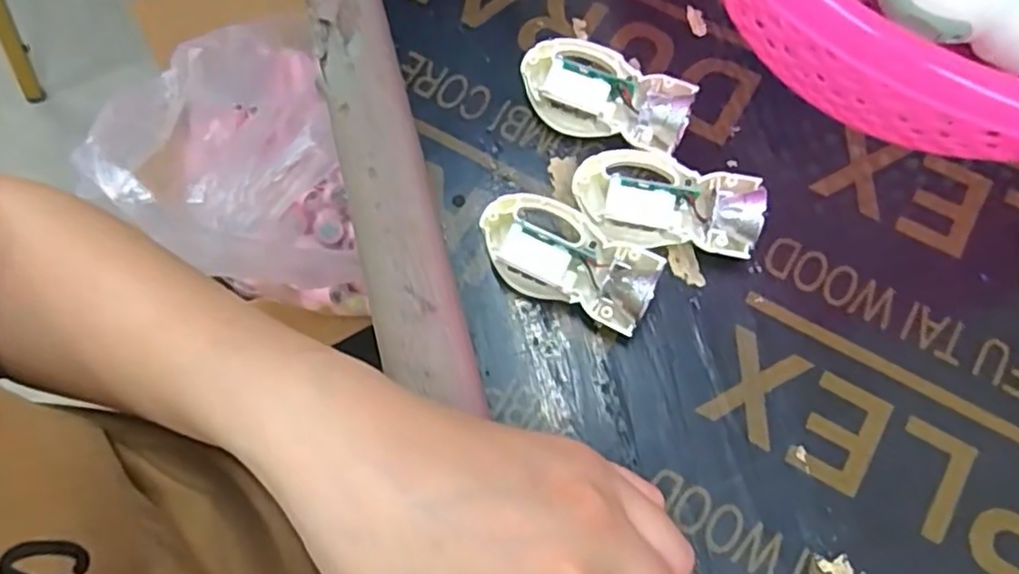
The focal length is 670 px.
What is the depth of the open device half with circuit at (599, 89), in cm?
26.0
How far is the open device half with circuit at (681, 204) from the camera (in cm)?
24.7
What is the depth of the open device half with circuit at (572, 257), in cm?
24.3
